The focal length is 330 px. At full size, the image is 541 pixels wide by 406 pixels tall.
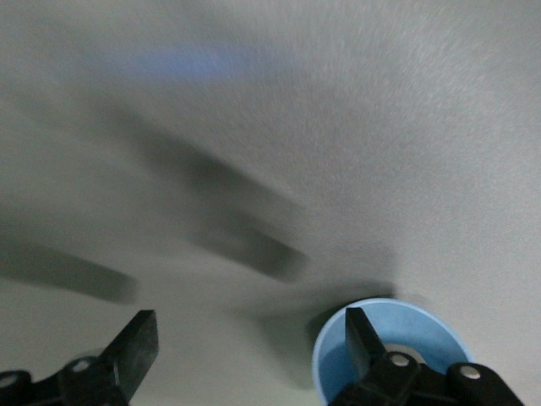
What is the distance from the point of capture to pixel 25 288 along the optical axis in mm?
151

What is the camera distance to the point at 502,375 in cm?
29.6

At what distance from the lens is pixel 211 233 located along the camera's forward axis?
0.486ft

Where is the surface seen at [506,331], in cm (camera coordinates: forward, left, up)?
(24.7, -17.7, -9.5)

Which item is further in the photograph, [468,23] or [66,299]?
[66,299]

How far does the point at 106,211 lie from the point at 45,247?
0.034m

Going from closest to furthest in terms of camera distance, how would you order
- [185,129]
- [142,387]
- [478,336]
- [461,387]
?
[461,387]
[185,129]
[142,387]
[478,336]

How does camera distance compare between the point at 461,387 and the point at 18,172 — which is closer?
the point at 461,387

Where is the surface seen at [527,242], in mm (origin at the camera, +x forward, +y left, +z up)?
(186, -146, -20)

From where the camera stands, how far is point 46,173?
120mm

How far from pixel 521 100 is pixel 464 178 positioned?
38mm

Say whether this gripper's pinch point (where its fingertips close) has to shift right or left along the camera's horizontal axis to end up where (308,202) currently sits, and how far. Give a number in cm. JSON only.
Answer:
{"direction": "right", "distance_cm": 2.6}

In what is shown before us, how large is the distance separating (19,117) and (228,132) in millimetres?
68

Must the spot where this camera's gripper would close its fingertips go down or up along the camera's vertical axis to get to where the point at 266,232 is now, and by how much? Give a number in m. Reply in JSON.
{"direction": "up", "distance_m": 0.050}

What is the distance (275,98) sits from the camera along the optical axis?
116 mm

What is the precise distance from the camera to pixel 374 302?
0.610 ft

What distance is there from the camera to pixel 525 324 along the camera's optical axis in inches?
9.58

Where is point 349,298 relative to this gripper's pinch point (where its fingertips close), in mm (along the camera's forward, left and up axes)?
(28, -55, 8)

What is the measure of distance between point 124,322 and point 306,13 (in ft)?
0.555

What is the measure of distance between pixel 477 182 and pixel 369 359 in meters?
0.099

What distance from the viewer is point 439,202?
0.158m

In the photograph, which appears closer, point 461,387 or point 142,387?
point 461,387

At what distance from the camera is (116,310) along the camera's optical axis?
0.553 feet

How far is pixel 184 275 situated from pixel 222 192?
52 mm

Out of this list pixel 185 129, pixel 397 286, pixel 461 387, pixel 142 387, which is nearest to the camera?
pixel 461 387

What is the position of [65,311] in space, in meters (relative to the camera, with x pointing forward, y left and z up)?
(0.163, 0.104, -0.053)

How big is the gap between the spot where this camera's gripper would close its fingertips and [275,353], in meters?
0.063
